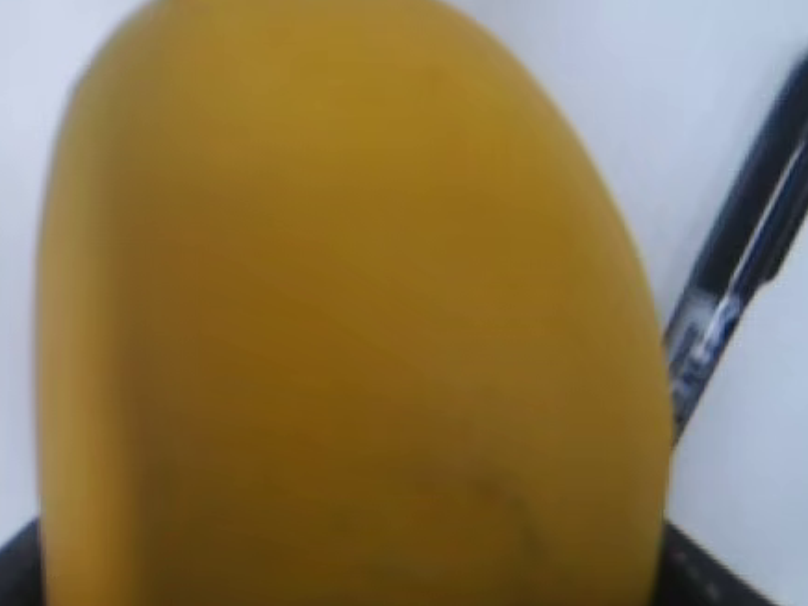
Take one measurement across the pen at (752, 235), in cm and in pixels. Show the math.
Physical span ≈ 1.4 cm
Endpoints: (718, 218), (786, 252)
Span in the image = √((786 - 718)² + (252 - 218)²) = 76 px
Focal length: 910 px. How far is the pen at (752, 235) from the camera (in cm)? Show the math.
Distance = focal length × physical span / span in the image = 910 × 1.4 / 76 = 16.8 cm
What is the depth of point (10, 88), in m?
0.17
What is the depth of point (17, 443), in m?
0.19
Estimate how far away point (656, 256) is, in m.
0.18
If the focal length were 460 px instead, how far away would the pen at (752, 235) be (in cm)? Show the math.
Distance = focal length × physical span / span in the image = 460 × 1.4 / 76 = 8.5 cm
